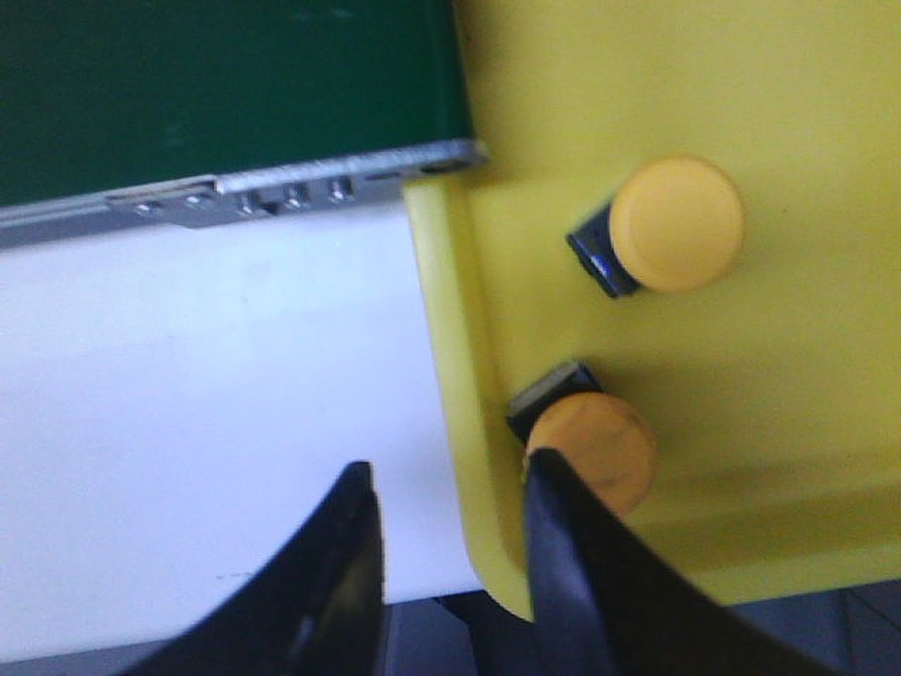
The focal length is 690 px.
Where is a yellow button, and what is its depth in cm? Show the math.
Pixel: (677, 214)
Edges: (610, 223), (744, 223)
Apparent size = 744 - 610 = 134 px
Physical size ≈ 3.7 cm
Depth = focal length × physical size / apparent size = 690 × 3.7 / 134 = 19.1 cm
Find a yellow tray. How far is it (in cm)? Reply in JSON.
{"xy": [762, 373], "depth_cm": 27.4}
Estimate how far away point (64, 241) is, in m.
0.276
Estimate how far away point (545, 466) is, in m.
0.106
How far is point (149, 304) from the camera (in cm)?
27.7
